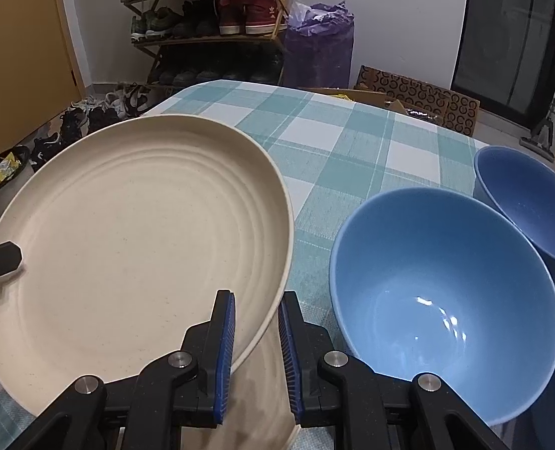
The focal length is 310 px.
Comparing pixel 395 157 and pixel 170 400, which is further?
pixel 395 157

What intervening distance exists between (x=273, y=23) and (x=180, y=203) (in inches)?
38.40

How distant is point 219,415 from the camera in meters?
0.061

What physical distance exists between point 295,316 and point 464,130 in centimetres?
120.7

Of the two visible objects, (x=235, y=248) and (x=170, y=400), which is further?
(x=235, y=248)

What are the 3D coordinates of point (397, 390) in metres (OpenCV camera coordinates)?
(0.033, 0.044, 0.069)

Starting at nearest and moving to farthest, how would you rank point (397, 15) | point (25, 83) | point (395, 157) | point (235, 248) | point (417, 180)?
point (235, 248), point (417, 180), point (395, 157), point (397, 15), point (25, 83)

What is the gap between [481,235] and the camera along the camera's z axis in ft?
0.664

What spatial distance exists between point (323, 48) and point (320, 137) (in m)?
0.577

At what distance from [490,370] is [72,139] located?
1.582 m

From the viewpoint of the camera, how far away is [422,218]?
21.6 cm

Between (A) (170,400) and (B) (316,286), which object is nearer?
(A) (170,400)

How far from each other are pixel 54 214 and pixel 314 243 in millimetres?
221

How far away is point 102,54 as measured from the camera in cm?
152.5

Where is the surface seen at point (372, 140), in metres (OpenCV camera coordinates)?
(0.138, -0.122, 0.421)

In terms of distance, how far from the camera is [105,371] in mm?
120

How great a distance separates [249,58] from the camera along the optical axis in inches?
43.30

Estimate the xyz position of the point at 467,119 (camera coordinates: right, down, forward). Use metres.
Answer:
(0.736, -0.399, 0.967)

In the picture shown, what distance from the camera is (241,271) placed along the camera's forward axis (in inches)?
5.76

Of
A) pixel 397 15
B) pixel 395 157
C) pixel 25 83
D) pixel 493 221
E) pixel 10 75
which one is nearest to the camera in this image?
pixel 493 221

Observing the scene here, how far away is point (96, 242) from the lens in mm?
163

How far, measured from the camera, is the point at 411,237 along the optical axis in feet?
0.733

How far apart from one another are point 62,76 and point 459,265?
87.67 inches
